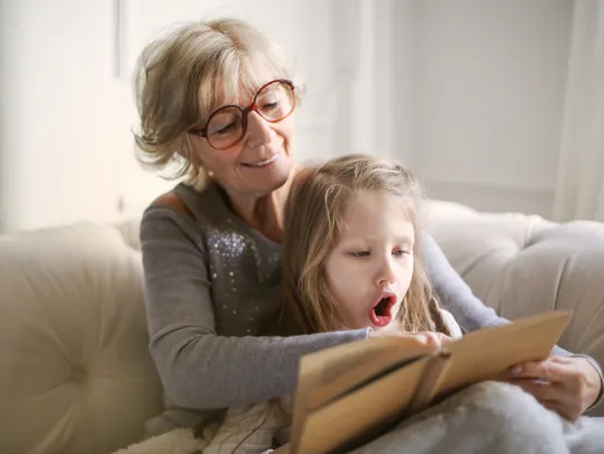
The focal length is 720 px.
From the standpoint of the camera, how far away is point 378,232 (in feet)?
3.58

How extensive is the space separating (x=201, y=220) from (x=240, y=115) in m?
0.20

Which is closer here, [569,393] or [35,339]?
[569,393]

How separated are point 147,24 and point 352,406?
3.96ft

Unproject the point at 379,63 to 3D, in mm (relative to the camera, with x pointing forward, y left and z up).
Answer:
(2354, -252, 529)

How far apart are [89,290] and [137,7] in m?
0.72

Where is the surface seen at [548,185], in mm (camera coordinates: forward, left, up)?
(2038, -693, 117)

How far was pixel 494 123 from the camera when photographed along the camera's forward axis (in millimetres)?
2160

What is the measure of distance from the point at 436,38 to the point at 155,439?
157 cm

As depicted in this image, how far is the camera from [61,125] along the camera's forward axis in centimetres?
157

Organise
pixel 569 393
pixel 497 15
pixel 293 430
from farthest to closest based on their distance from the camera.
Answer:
pixel 497 15 → pixel 569 393 → pixel 293 430

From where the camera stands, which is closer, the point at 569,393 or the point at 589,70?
the point at 569,393

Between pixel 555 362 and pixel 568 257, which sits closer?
pixel 555 362

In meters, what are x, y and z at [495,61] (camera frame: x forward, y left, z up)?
(2.13, -0.57, 0.48)

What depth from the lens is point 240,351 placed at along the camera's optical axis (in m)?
1.07

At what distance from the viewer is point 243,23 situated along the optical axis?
130 centimetres

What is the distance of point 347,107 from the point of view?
2.30m

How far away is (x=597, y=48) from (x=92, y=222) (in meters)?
1.20

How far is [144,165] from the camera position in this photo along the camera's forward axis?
1.38 m

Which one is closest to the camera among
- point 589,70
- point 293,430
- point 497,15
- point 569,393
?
point 293,430

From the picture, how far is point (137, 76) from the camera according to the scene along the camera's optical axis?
1.33 m

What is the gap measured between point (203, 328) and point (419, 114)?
1449 mm

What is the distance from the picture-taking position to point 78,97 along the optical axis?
159cm
